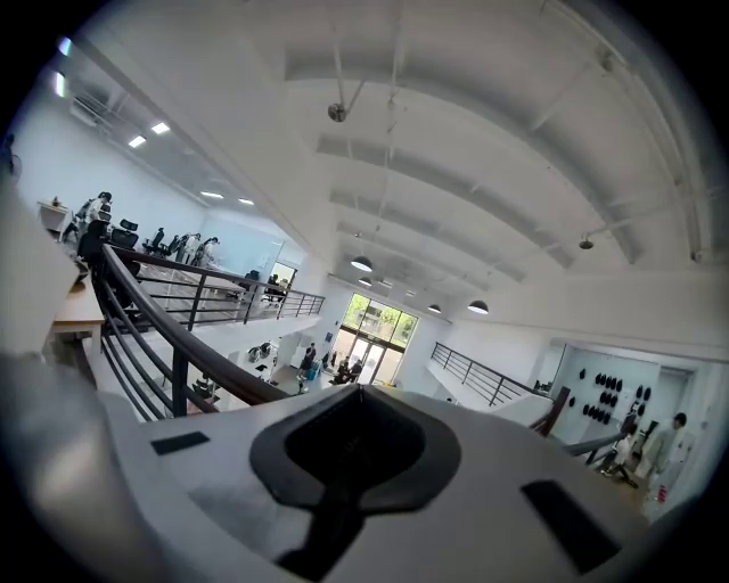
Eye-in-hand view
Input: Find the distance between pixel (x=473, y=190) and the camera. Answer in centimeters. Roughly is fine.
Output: It's 228 centimeters away.
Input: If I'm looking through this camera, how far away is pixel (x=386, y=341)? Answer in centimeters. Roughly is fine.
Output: Approximately 823 centimeters.
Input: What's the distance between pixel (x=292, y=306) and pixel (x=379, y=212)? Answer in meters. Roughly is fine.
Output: approx 4.00 meters
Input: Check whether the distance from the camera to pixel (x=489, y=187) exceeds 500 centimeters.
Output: No.
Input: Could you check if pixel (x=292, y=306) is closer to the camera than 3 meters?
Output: No.
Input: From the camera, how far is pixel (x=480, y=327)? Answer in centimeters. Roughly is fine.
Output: Looks like 513 centimeters.
